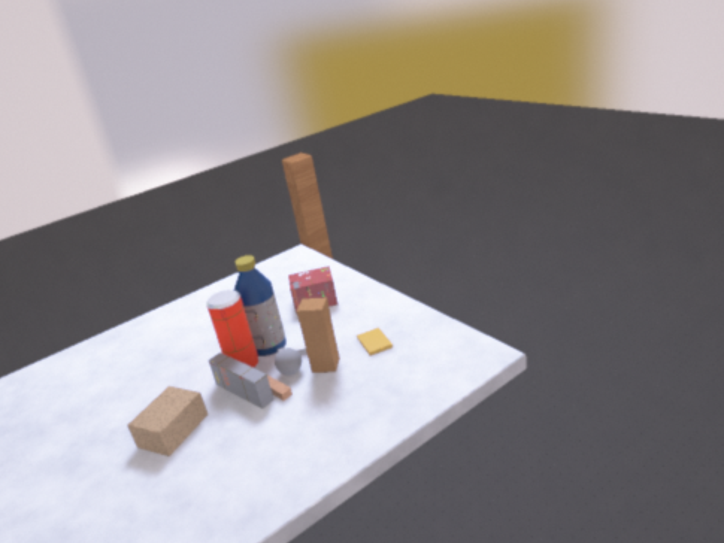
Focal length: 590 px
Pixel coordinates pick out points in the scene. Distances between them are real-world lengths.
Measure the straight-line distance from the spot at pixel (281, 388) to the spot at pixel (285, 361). 4.4 centimetres
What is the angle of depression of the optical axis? 28°
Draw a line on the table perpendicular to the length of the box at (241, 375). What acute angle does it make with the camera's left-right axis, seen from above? 45°
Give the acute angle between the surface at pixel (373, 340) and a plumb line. 89°
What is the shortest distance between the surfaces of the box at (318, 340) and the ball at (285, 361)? 1.3 centimetres
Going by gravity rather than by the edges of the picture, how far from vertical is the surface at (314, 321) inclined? 0°
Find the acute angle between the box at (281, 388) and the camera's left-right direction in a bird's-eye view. 44°
